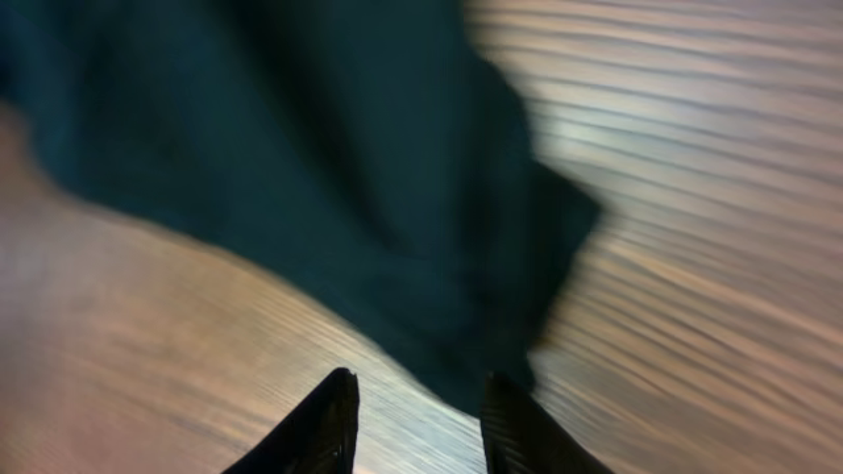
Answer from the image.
Your fingertips get to the black garment at column 299, row 127 if you move the hand 64 millimetres left, 29 millimetres up and 157 millimetres forward.
